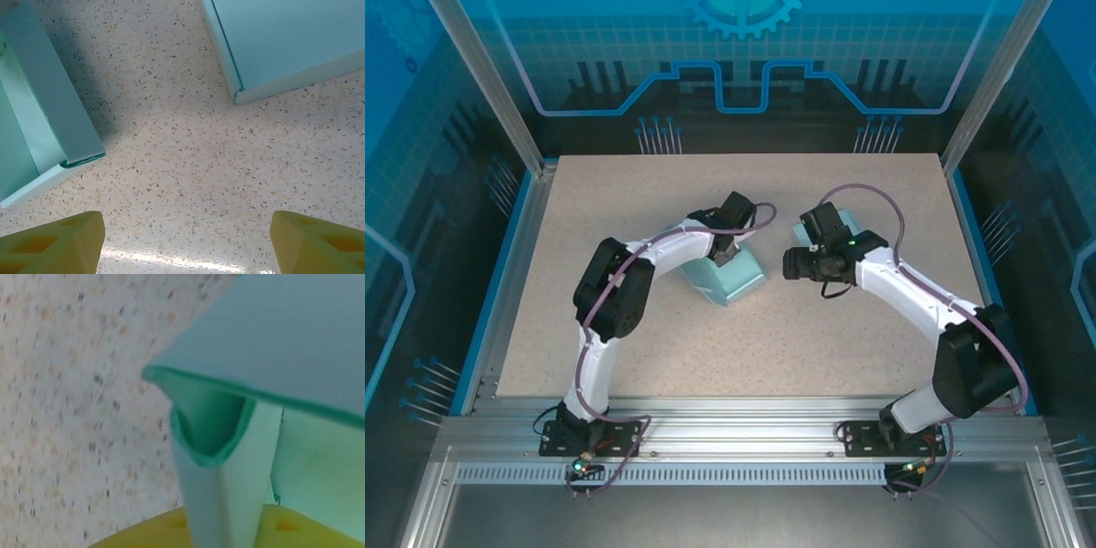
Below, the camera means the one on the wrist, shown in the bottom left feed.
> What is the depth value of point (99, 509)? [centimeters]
17.9 cm
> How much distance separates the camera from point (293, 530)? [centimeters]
7.9 cm
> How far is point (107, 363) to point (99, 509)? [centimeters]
5.8 cm
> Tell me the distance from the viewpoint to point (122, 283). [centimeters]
14.6 cm
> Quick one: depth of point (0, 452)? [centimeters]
21.0 cm
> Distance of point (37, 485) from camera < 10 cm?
Nope
